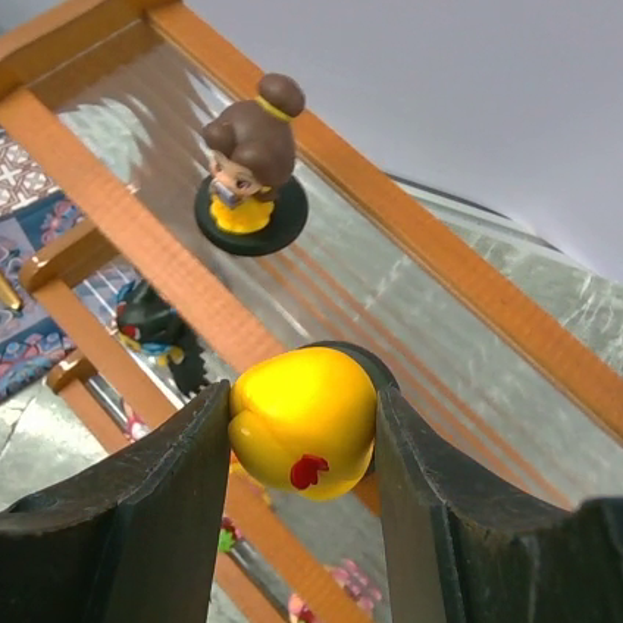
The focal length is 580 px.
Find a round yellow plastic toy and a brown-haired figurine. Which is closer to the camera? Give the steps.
Round yellow plastic toy: at (303, 409), depth ≈ 13.1 cm
Brown-haired figurine: at (250, 204), depth ≈ 22.0 cm
Comparison: 13.1 < 22.0
Closer: round yellow plastic toy
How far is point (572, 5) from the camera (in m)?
0.366
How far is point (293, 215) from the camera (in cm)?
23.8
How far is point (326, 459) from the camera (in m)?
0.132
